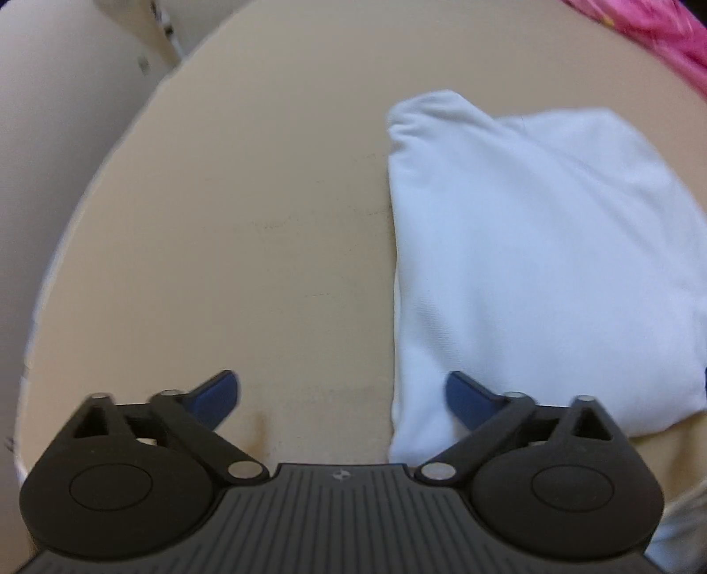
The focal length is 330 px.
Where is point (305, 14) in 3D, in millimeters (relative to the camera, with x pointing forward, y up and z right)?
(579, 668, -93)

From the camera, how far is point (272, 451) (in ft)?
0.567

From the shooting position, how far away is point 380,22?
46.2cm

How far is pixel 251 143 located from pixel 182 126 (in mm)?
173

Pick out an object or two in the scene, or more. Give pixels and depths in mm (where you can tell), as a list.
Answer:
- white garment (530, 265)
- bed (243, 199): 267 mm

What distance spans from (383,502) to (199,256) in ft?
0.799

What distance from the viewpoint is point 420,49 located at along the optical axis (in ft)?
1.233

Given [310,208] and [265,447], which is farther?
[310,208]

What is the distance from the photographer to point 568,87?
0.980 feet

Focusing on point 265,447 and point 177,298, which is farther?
point 177,298

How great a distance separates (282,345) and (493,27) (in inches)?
25.56

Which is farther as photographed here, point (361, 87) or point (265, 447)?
point (361, 87)

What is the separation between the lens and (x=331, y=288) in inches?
8.36

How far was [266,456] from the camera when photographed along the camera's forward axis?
0.172 m

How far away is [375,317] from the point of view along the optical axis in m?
0.200

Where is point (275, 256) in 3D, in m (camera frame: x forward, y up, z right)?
(0.230, 0.024, -0.049)

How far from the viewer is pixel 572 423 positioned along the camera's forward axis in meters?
0.064

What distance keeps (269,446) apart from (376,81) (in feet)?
1.287
